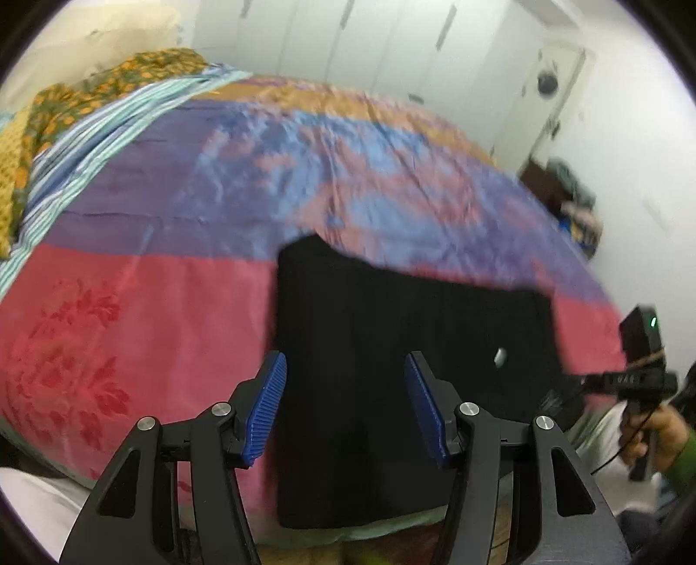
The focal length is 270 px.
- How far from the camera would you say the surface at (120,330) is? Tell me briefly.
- 17.2 cm from the camera.
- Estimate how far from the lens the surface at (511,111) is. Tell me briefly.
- Looks like 200.7 cm.
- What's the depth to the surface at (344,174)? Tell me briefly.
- About 44.5 cm from the camera.
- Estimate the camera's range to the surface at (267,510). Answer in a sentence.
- The camera is 12.6 cm from the surface at (267,510).
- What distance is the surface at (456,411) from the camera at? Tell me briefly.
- Around 7.2 cm.
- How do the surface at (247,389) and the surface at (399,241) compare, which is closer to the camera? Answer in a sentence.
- It's the surface at (247,389).
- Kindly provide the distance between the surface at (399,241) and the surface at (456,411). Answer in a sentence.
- I'd say 31.1 cm.
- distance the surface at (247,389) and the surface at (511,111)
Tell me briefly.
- Around 326.6 cm.
